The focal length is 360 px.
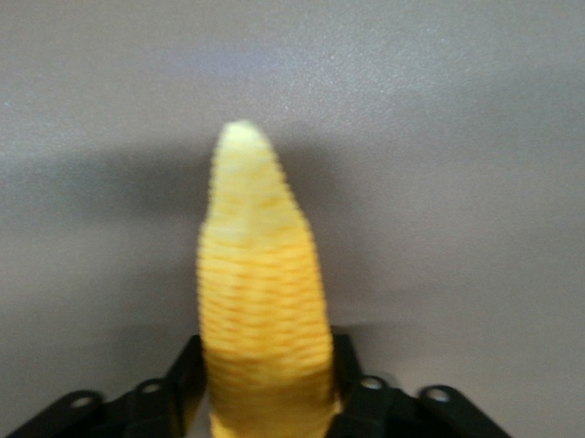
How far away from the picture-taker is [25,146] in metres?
0.133

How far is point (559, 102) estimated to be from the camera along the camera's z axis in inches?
5.30

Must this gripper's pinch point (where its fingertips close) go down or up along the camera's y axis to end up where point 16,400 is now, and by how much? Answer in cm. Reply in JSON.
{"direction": "down", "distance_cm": 2.3}

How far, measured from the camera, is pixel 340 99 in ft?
0.434

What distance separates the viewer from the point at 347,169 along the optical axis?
13.9cm

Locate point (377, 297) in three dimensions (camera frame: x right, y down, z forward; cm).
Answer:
(3.6, 3.3, 15.3)

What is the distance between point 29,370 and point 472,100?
8.66 inches

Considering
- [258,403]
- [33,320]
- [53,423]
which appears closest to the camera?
[53,423]

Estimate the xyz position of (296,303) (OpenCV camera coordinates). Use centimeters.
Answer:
(0.1, 2.8, 11.9)

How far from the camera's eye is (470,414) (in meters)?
0.096

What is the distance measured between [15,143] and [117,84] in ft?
0.151

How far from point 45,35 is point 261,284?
0.382 ft

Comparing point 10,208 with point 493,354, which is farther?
point 493,354

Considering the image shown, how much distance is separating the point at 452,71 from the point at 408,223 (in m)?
0.060

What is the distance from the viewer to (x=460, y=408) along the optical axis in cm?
9.9

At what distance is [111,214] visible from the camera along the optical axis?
0.463 ft

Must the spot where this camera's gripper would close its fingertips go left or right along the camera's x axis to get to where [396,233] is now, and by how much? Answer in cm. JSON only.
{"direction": "right", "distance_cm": 5.3}

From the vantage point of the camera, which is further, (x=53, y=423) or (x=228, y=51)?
(x=228, y=51)

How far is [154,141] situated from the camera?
13.4 centimetres

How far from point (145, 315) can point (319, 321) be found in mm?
78

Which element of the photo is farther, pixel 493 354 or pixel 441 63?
pixel 493 354

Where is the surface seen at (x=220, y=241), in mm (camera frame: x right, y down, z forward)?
(-25, 7, 118)

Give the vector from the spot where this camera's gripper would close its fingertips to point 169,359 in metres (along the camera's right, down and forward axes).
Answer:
(-0.046, 0.003, -0.005)

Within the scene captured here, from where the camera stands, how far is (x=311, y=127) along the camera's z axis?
0.135 metres

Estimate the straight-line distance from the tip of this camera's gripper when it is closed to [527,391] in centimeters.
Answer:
12.5

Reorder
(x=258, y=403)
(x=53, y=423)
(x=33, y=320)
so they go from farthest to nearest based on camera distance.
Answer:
(x=33, y=320), (x=258, y=403), (x=53, y=423)

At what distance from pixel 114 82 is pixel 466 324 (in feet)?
0.577
